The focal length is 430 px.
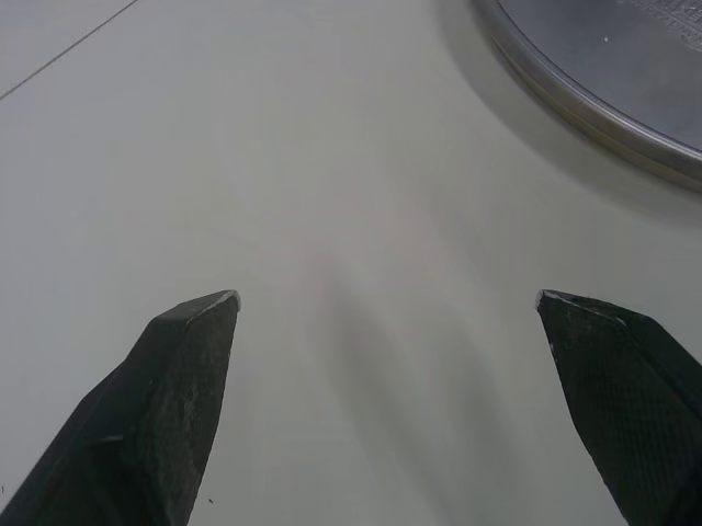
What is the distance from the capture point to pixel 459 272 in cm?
15.4

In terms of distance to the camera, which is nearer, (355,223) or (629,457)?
(629,457)

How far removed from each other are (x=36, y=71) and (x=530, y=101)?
27.4 centimetres

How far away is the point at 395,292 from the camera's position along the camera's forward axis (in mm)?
158

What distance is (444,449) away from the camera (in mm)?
139

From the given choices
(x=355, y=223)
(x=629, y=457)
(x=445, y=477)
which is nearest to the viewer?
(x=629, y=457)

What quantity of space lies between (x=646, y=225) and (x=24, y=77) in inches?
12.88

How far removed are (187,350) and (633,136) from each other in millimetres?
154

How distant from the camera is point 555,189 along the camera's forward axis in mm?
155

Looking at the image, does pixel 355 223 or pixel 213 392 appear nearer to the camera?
pixel 213 392

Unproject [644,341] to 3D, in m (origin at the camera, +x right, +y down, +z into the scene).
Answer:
(0.047, 0.012, 0.068)

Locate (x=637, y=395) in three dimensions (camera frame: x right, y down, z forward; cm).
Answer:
(4.4, 2.0, 6.7)

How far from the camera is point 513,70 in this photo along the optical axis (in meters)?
0.169

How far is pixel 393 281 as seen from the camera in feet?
0.522

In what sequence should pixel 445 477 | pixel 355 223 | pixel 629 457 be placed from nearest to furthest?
pixel 629 457, pixel 445 477, pixel 355 223

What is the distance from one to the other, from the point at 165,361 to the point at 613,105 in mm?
167

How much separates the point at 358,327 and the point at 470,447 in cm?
5.4

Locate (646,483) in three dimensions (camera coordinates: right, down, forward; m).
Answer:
(0.045, 0.033, 0.065)

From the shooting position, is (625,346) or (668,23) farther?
(668,23)

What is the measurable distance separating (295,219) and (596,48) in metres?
0.131

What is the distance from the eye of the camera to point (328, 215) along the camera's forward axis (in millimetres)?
173

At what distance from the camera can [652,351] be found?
0.066 m

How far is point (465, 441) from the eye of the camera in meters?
0.138
